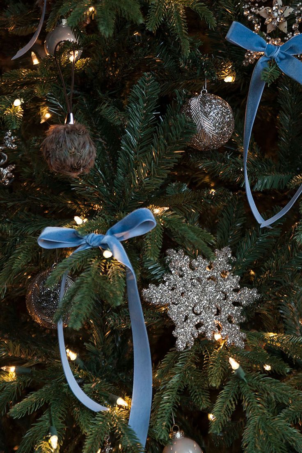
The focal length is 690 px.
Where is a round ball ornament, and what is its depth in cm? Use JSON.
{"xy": [209, 120], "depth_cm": 103.4}
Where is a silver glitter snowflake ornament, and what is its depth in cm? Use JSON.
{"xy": [202, 297], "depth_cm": 103.8}
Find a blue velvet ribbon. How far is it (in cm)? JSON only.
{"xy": [135, 311], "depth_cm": 95.3}
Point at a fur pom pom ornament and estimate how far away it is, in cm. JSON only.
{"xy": [69, 140], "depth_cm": 89.7}
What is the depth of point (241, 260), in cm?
107.4
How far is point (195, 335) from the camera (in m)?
1.03
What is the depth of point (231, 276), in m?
1.05
